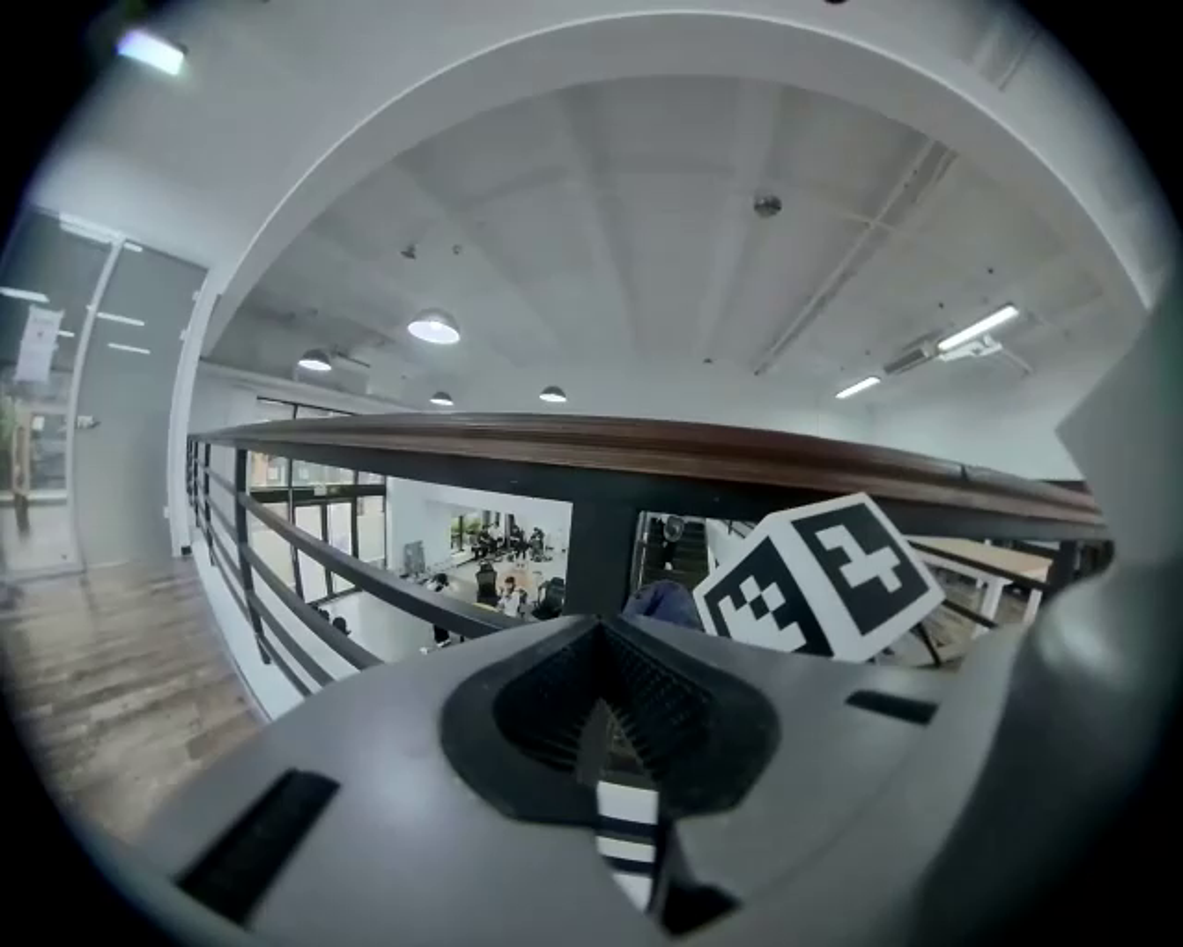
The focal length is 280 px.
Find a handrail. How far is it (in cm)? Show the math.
Pixel: (647, 446)
Endpoints: (651, 474), (655, 421)
Size in the image = sqrt((655 - 651)**2 + (474 - 421)**2) = 53 px
True size ~ 4.8 cm
Depth = focal length * true size / size in the image = 280 * 4.8 / 53 = 25.4 cm
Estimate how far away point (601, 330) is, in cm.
512.9
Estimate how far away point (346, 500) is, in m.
5.518
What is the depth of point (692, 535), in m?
5.790
